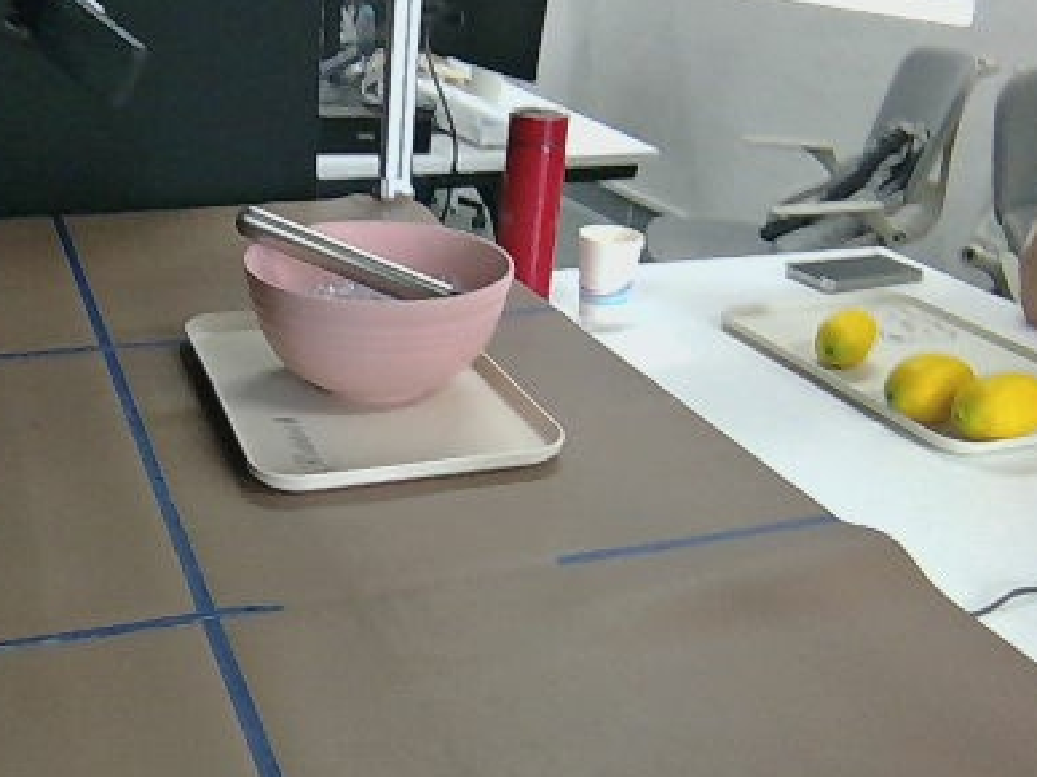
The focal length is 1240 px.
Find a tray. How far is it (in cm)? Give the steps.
Location: (309, 440)
Edges: (212, 390), (554, 455)
Size in the image = √((554 - 212)² + (455 - 390)²) = 348 px
Actual size ≈ 25.6 cm
Depth = focal length × actual size / size in the image = 1240 × 25.6 / 348 = 91.2 cm
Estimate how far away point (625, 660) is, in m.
0.632
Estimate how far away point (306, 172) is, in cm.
142.8
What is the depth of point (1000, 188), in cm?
228.4
